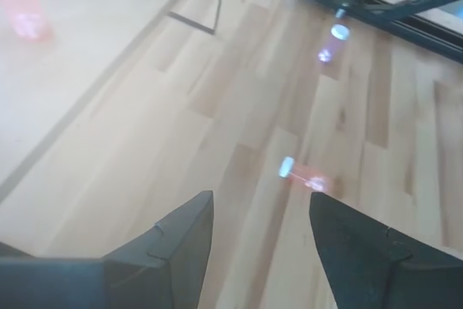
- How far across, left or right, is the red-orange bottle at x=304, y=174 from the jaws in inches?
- right by 2.9 inches
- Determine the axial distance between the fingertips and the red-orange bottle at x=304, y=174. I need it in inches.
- 9.8 inches
